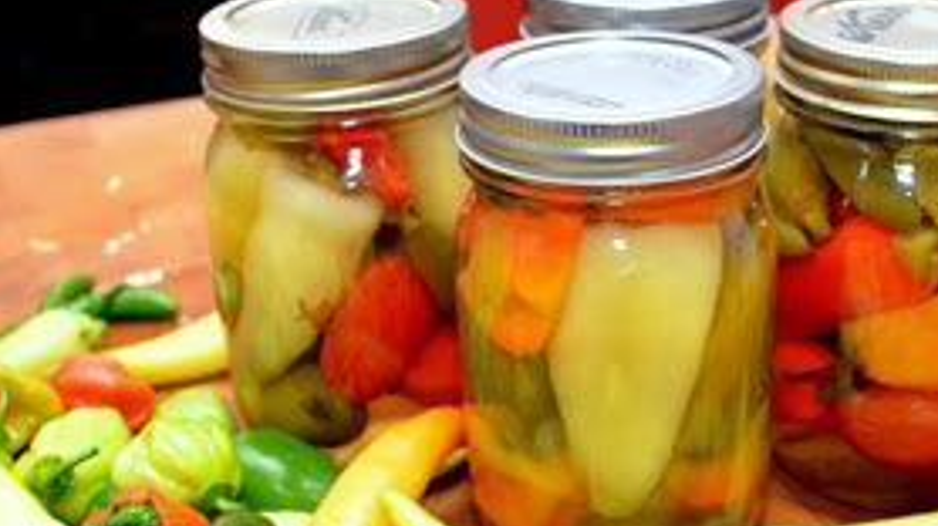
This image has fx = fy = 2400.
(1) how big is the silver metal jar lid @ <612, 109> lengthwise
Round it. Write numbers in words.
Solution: Nine centimetres
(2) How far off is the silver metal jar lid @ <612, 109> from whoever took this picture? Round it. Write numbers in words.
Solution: Sixty-nine centimetres
